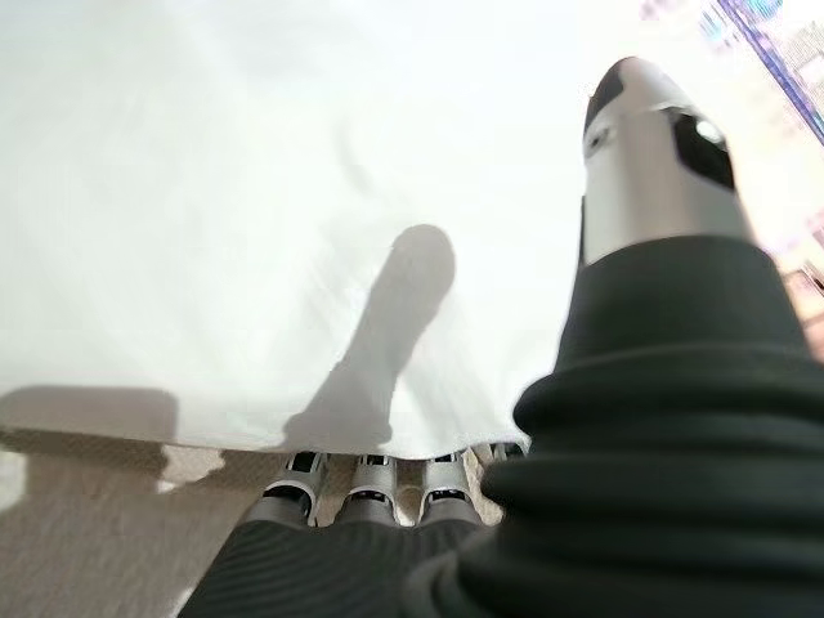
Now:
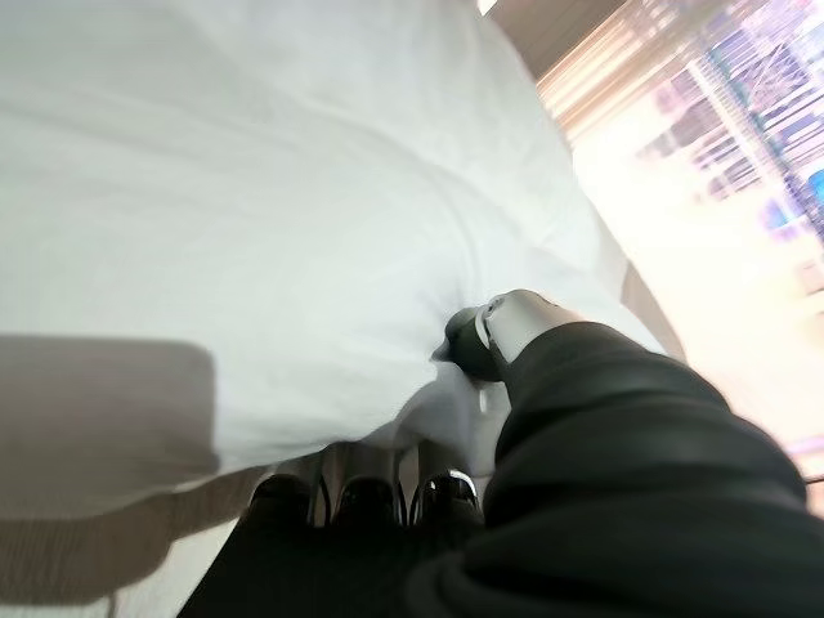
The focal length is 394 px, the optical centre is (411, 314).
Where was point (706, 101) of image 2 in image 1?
out of view
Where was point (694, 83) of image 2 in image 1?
out of view
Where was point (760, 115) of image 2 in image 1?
out of view
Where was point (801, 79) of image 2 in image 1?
out of view
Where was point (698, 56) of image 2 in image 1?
out of view
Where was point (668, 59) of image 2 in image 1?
out of view
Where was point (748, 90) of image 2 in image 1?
out of view
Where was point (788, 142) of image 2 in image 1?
out of view
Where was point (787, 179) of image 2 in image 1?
out of view
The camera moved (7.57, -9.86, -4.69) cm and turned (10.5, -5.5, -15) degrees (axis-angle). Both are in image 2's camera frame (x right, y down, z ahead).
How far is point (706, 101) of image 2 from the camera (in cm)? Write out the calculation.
Same point in image 1: out of view, so can't triangulate
Depth ≈ 215.9 cm
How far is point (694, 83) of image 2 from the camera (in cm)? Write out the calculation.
Same point in image 1: out of view, so can't triangulate
Depth ≈ 216.5 cm
